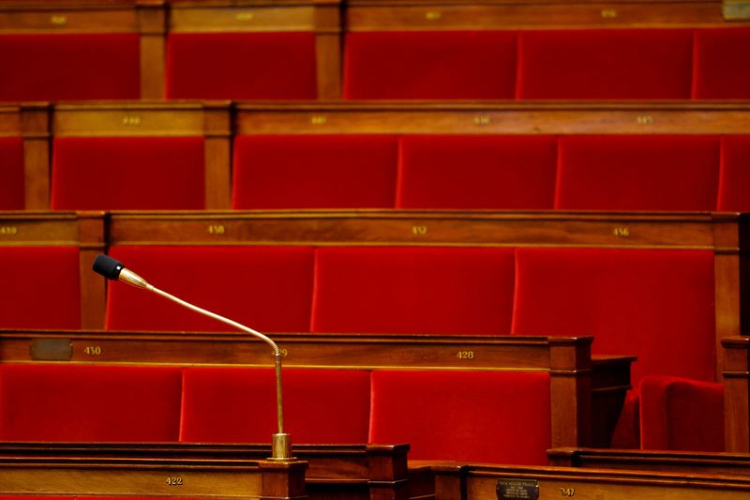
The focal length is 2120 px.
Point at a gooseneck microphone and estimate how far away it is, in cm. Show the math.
Position in the image: (139, 282)
Edge pixels: (101, 254), (291, 442)
Apparent size = √((291 - 101)² + (442 - 254)²) = 267 px
Physical size ≈ 54.7 cm
Distance from the camera = focal length · physical size / apparent size = 2120 · 54.7 / 267 = 434.3 cm
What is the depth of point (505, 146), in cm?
595.2
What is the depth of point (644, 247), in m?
5.477
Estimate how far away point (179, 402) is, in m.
5.190
